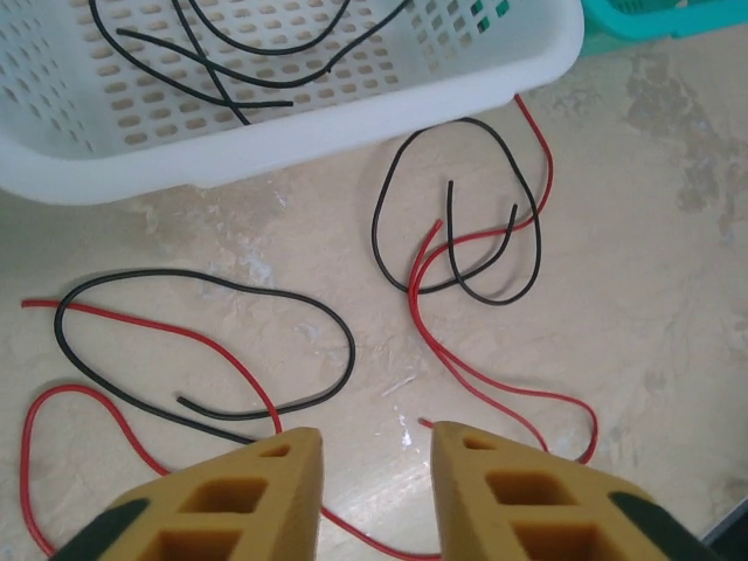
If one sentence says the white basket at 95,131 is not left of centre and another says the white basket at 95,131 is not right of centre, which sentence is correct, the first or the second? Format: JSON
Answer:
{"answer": "the second"}
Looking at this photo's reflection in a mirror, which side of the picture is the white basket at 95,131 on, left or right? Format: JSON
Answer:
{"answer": "right"}
